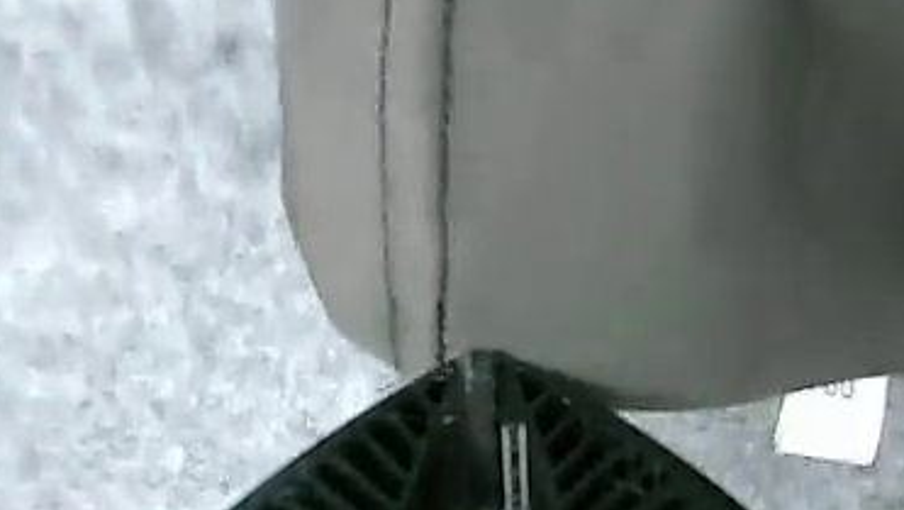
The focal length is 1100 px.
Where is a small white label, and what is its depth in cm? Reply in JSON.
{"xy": [832, 418], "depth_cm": 16.5}
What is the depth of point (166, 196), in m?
0.14
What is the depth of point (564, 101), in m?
0.13
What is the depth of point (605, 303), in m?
0.14
